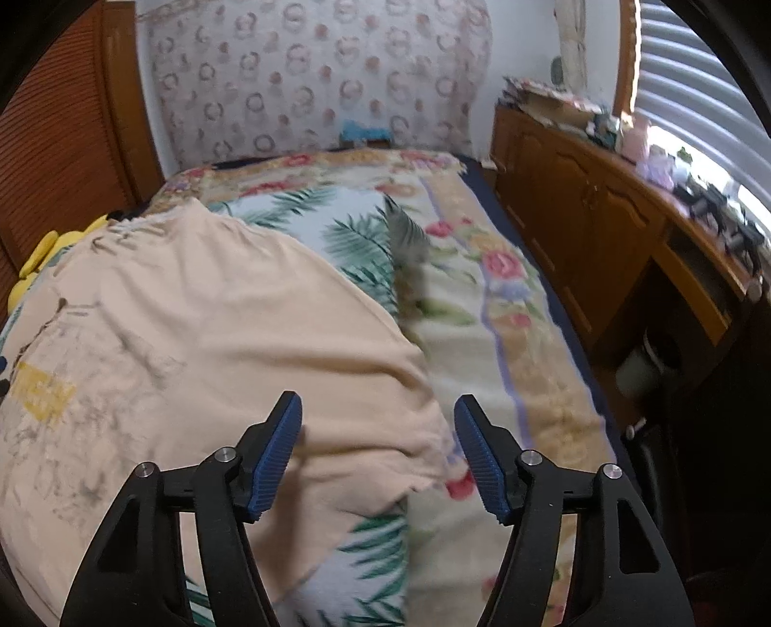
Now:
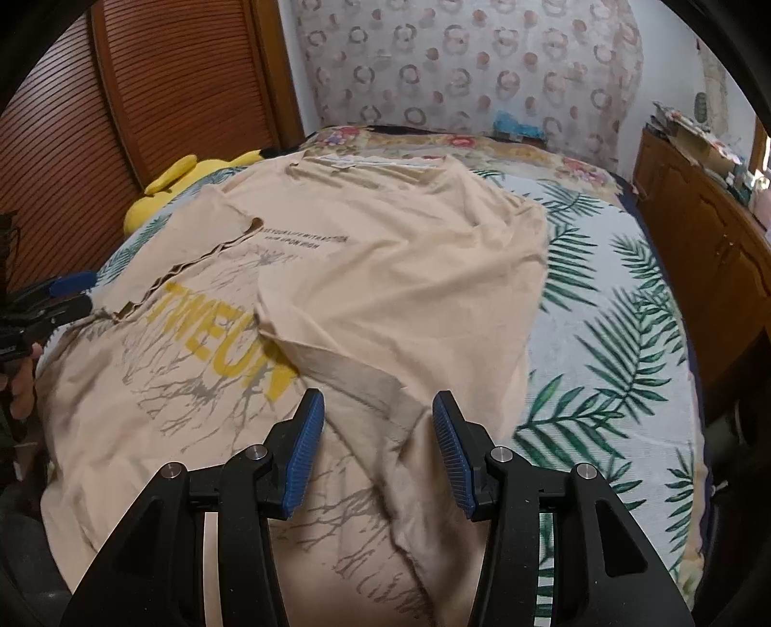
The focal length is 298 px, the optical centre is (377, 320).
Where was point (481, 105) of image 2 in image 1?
[326, 119]
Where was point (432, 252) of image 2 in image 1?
[139, 300]
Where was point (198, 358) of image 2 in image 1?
[32, 414]
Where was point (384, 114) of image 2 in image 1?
[235, 147]
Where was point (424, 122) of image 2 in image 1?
[273, 147]
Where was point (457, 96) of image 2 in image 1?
[302, 115]
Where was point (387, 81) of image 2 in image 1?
[235, 113]
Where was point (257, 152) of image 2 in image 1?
[104, 217]
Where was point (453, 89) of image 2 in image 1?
[297, 109]
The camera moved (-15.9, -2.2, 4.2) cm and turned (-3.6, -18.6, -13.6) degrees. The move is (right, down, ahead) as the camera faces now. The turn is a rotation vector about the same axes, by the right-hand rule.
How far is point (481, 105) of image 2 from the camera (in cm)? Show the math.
Match in image 1: (326, 119)
Lens distortion: too large to triangulate
Estimated depth ~ 143.0 cm
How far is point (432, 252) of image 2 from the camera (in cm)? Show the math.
Match in image 1: (139, 300)
Lens distortion: too large to triangulate
Estimated depth ~ 20.2 cm
